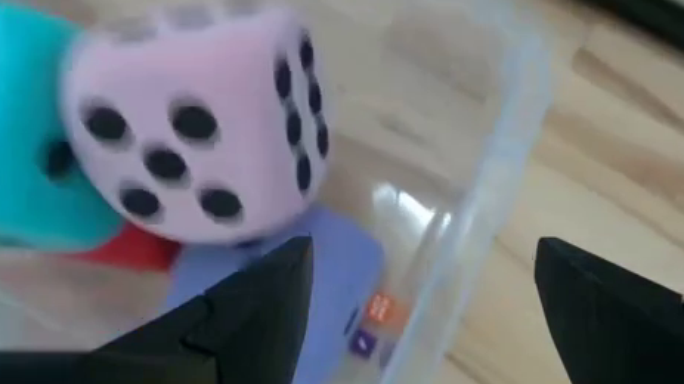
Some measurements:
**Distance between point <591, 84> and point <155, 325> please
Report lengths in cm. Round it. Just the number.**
31

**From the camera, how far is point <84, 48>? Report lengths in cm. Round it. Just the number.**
17

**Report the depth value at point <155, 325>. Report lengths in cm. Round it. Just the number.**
7

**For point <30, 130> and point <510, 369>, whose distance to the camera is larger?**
point <510, 369>

